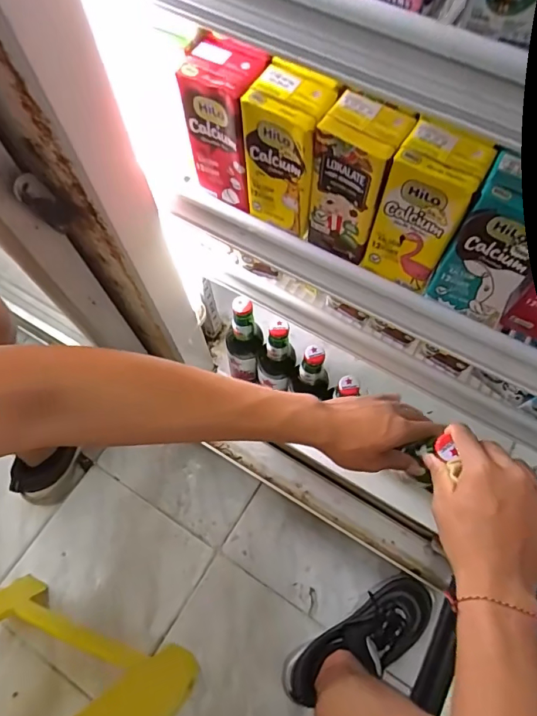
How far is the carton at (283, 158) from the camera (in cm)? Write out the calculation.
Opposite edges: (298, 64), (262, 220)
Physical span: about 11.6 cm
Span in the image = sqrt((298 - 262)^2 + (220 - 64)^2) = 160 px
Focal length: about 460 px
Distance from the camera = focal length * physical span / span in the image = 460 * 11.6 / 160 = 33.4 cm
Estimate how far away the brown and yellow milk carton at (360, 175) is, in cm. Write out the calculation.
Opposite edges: (376, 100), (317, 247)
Physical span: about 11.1 cm
Span in the image = sqrt((376 - 317)^2 + (247 - 100)^2) = 158 px
Distance from the camera = focal length * physical span / span in the image = 460 * 11.1 / 158 = 32.3 cm
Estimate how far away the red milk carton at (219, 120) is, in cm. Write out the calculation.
Opposite edges: (232, 38), (209, 192)
Physical span: about 11.6 cm
Span in the image = sqrt((232 - 209)^2 + (192 - 38)^2) = 156 px
Distance from the camera = focal length * physical span / span in the image = 460 * 11.6 / 156 = 34.2 cm
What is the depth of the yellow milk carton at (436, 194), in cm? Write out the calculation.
Opposite edges: (461, 130), (381, 277)
Physical span: about 11.3 cm
Span in the image = sqrt((461 - 381)^2 + (277 - 130)^2) = 167 px
Distance from the camera = focal length * physical span / span in the image = 460 * 11.3 / 167 = 31.1 cm
